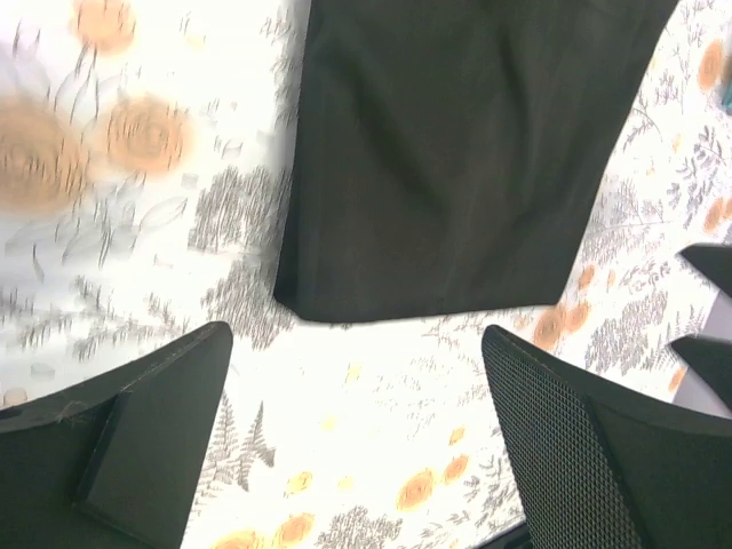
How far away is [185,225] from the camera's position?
0.615ft

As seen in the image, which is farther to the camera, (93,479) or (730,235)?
(730,235)

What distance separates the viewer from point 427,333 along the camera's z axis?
29.3 centimetres

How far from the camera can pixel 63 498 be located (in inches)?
2.66

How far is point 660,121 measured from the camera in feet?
1.195

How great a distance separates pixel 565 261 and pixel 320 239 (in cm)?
21.2

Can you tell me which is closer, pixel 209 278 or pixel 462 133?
pixel 209 278

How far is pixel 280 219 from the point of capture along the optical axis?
21.0 cm

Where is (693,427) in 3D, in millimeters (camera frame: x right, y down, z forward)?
(49, 22, 65)

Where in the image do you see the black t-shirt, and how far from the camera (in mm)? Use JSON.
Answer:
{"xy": [458, 149], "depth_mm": 222}

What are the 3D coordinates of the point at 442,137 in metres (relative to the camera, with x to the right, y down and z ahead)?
(0.041, -0.067, 0.214)

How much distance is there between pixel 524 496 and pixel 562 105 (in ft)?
0.818

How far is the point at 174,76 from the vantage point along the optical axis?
16.7 centimetres

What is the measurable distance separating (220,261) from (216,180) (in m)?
0.036

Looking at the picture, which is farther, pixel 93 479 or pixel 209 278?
pixel 209 278

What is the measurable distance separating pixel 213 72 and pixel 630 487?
183 mm

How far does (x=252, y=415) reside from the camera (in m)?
0.238

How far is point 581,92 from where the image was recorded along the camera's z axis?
0.937 feet
